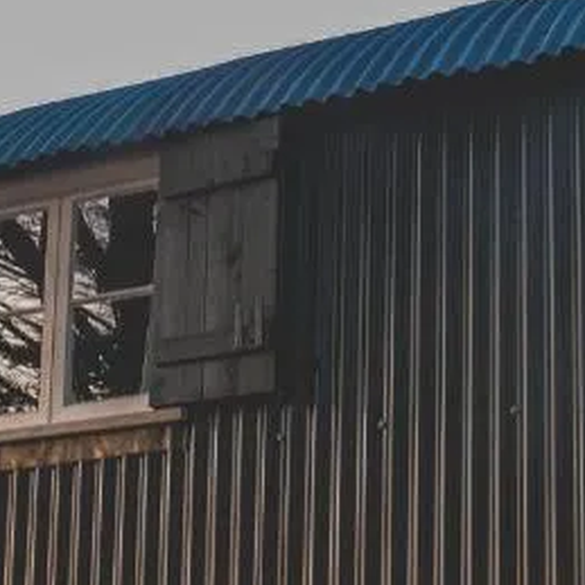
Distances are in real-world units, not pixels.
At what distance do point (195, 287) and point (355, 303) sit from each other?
74cm

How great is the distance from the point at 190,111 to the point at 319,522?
186 cm

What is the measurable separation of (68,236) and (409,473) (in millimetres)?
2119

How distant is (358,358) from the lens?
798cm

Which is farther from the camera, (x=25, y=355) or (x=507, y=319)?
(x=25, y=355)

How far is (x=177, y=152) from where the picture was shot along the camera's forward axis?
339 inches

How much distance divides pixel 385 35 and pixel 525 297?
1.44 m

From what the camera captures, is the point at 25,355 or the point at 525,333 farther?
the point at 25,355

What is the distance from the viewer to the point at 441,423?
768 cm

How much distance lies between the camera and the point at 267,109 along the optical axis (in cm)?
817

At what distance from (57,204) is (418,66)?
1.99 metres

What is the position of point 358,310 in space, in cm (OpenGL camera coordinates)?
(26, -7, -804)

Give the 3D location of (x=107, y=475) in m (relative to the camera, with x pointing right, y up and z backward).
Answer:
(-0.79, -0.78, -8.53)

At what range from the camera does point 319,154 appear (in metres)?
8.37

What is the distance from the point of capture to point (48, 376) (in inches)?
345

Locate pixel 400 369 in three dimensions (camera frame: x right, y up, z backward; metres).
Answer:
(0.43, -0.30, -7.86)

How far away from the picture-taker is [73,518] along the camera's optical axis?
28.2 feet

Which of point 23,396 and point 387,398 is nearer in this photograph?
point 387,398

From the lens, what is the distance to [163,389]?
8.35m

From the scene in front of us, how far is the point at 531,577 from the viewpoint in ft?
23.9

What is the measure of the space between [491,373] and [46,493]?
2176mm
